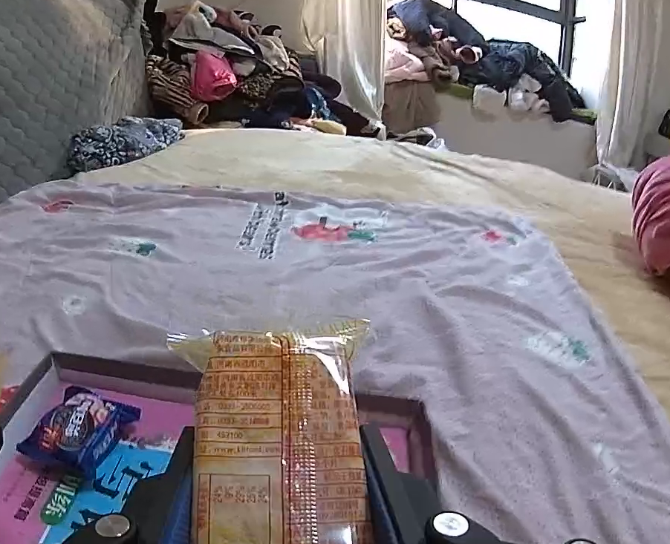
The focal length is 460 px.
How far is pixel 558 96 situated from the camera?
2392 millimetres

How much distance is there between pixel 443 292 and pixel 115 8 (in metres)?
1.492

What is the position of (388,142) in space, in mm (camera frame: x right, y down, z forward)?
(176, -418, 1430)

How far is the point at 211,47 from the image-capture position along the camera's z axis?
5.283ft

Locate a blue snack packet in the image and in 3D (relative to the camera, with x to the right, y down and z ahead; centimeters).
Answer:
(78, 426), at (-17.4, 10.3, 26.3)

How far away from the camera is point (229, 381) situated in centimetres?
10.4

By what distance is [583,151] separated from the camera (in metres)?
2.501

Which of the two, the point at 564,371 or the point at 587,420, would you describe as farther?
the point at 564,371

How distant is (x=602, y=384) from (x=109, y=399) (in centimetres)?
45.4

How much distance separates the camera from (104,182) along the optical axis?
0.889 m

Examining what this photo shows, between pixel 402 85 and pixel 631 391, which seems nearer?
pixel 631 391

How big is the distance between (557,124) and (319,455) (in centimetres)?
290.3

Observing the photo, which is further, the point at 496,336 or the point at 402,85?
the point at 402,85

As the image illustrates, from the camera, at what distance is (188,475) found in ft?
0.285

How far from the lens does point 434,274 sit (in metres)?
0.551

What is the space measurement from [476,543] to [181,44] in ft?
6.225

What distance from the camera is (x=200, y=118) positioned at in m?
1.558

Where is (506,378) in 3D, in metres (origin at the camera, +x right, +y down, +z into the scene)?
(0.157, 0.093, 0.387)
